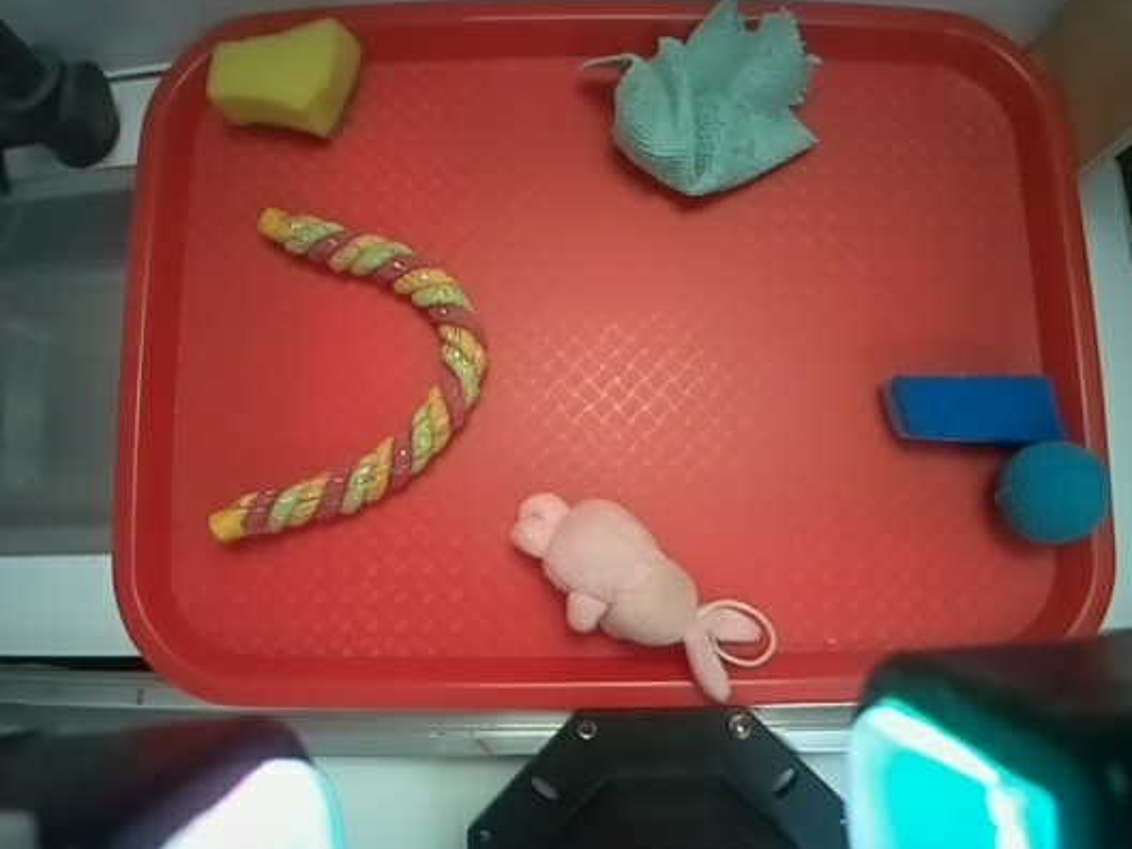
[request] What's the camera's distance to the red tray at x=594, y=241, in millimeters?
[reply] 305 millimeters
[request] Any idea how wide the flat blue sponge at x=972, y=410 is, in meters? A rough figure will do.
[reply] 0.03 meters
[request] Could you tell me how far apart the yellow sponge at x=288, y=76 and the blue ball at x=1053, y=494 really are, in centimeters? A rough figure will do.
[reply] 36 centimeters
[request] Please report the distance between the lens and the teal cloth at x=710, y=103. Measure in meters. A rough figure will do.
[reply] 0.29 meters
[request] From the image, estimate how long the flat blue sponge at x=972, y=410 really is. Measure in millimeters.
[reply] 74 millimeters
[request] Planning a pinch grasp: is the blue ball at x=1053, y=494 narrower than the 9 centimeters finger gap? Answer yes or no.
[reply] Yes
